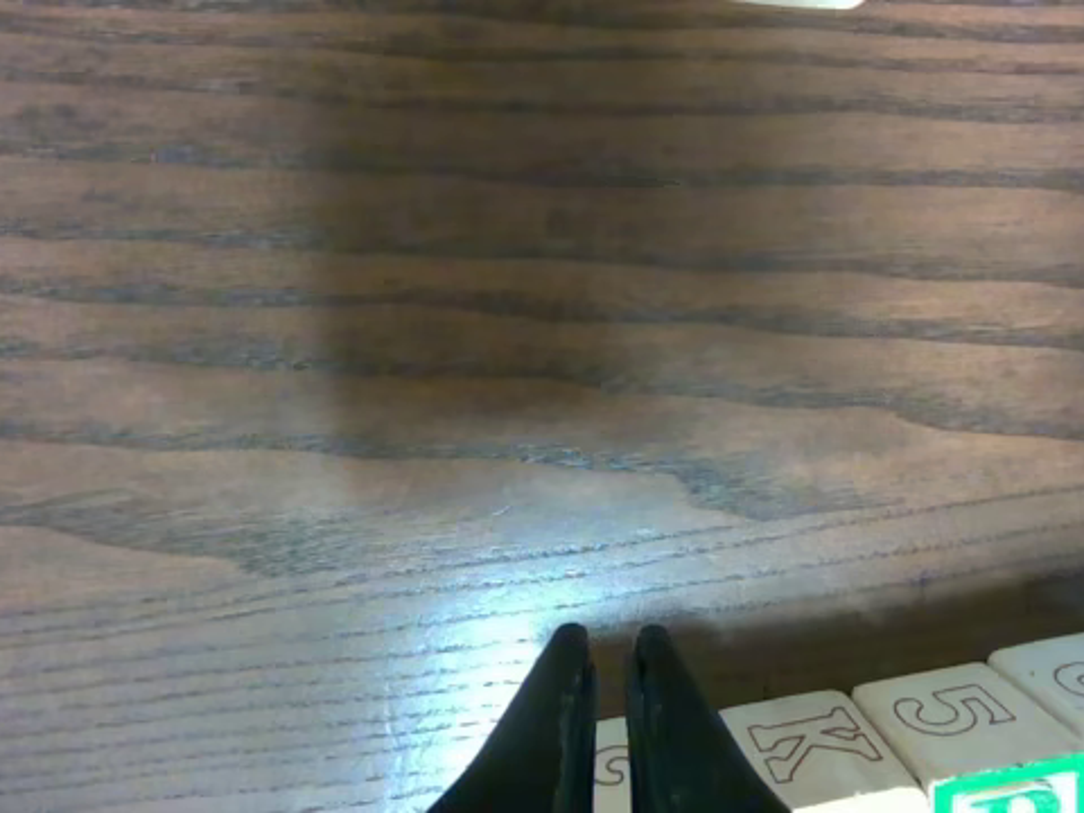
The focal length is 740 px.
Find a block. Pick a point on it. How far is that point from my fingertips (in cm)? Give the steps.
Where the fingertips would meet: at (598, 667), depth: about 9.5 cm
Block: at (994, 757), depth: about 12.5 cm
Ahead = object depth - fingertip depth = 12.5 - 9.5 = 3.0 cm
Right of the fingertips: about 6.8 cm
Down from the fingertips: about 2.7 cm
Distance = sqrt(ahead^2 + right^2 + down^2) = sqrt(3.0^2 + 6.8^2 + 2.7^2) = 7.9 cm
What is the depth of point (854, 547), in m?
0.144
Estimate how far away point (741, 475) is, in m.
0.139
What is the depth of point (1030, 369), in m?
0.143
